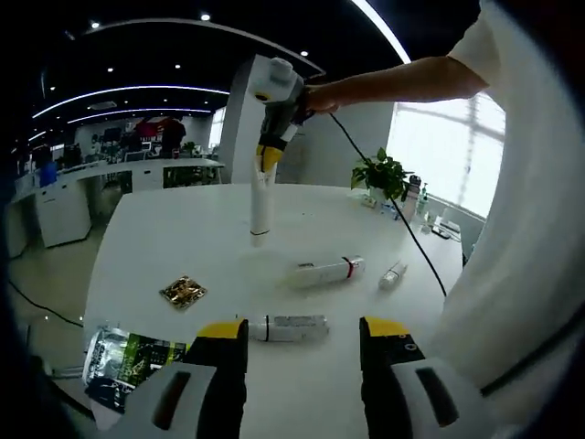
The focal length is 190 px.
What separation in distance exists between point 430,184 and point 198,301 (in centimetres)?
259.0

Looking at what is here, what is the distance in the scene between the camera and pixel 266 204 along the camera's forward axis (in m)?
0.36

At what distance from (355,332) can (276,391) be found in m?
0.15

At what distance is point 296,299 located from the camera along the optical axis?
0.31 meters

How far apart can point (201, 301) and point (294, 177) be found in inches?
133.97

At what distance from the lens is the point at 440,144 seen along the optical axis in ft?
5.86

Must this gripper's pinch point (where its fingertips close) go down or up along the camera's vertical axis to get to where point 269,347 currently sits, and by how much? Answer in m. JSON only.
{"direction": "down", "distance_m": 0.094}

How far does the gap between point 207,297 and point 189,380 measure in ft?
0.81

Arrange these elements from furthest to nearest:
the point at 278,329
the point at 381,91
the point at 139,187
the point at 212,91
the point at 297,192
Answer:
the point at 212,91 > the point at 139,187 > the point at 297,192 > the point at 381,91 > the point at 278,329

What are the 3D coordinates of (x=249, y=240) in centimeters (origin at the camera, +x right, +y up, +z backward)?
(-12.5, -2.2, -46.4)

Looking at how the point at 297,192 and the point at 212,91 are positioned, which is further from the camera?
the point at 212,91

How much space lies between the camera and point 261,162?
0.32m

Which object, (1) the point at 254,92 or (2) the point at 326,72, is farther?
(2) the point at 326,72

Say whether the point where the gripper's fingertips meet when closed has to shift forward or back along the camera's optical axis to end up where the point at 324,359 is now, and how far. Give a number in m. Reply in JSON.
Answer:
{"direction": "forward", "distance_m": 0.079}

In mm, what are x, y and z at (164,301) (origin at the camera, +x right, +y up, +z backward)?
(-208, -106, -229)

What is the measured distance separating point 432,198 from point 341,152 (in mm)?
1527

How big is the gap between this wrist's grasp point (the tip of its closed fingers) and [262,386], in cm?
12.6

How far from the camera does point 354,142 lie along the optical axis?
2594mm

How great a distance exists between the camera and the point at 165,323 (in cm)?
19.4

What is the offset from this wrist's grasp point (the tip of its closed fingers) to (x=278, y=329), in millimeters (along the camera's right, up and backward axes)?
(-25, -70, -92)

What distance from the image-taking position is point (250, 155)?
103.70 inches

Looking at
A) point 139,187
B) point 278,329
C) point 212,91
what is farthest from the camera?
point 212,91

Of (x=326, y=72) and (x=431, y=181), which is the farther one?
(x=326, y=72)

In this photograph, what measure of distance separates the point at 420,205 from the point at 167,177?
3.41 meters

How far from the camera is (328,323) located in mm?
266

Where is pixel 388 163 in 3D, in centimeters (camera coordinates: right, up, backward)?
(55.1, 43.5, -108.0)

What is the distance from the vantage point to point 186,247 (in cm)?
37.8
